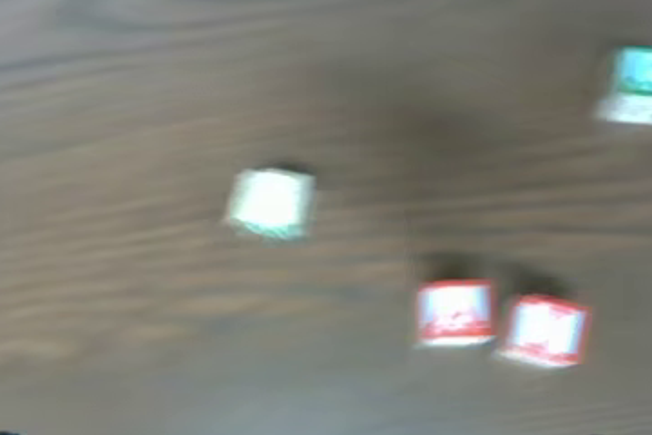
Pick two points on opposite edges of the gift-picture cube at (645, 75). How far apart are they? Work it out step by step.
Physical size ≈ 4.0 cm
Opposite edges: (642, 122), (648, 48)
Apparent size = √((648 − 642)² + (122 − 48)²) = 74 px
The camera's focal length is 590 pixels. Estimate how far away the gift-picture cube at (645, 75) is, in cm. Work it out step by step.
Distance from the camera = focal length × physical size / apparent size = 590 × 4.0 / 74 = 31.9 cm
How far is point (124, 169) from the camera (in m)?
0.395
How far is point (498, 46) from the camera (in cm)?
36.5
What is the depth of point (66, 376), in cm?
36.9
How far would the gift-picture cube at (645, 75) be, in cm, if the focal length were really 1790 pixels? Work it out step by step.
Distance from the camera = focal length × physical size / apparent size = 1790 × 4.0 / 74 = 96.8 cm
